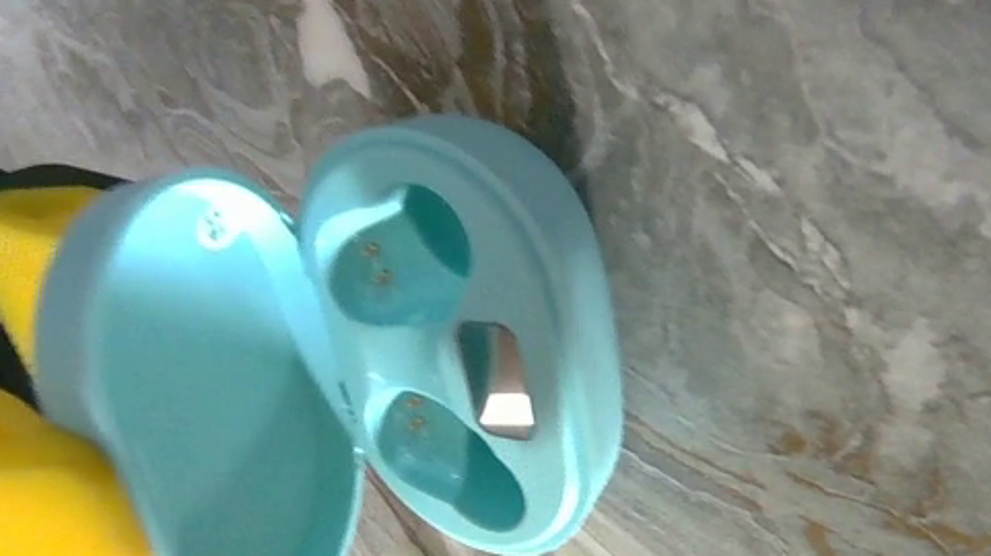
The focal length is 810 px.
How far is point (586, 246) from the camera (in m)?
0.094
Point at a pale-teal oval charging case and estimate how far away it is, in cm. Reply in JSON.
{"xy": [415, 326], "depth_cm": 9.9}
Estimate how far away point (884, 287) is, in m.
0.075
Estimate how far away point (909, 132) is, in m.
0.068
